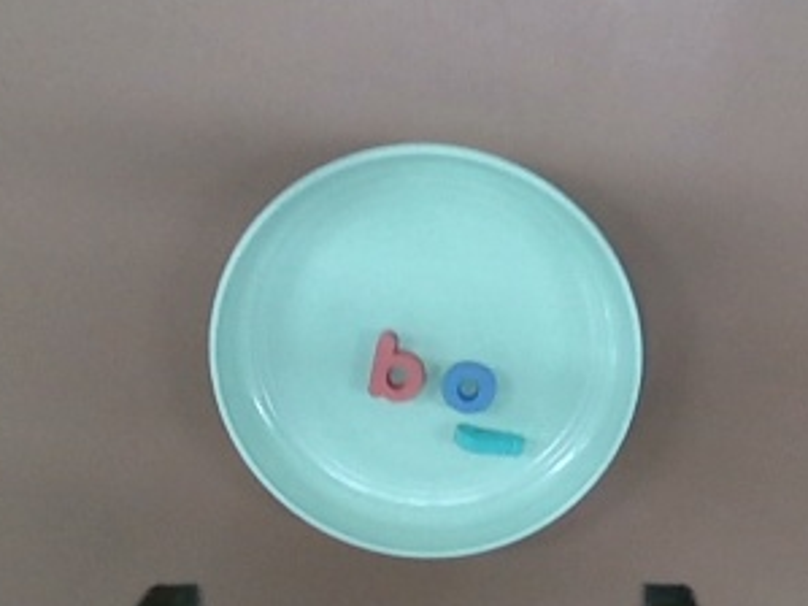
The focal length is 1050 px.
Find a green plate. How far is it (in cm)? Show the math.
Position in the image: (439, 247)
Edge pixels: (212, 350), (641, 350)
Span in pixels = 641 - 212 = 429 px
Real span ≈ 19.8 cm
Distance = focal length * real span / span in pixels = 1050 * 19.8 / 429 = 48.5 cm
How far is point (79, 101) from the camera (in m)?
0.483
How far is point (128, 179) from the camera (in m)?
0.491
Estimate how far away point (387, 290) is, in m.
0.496
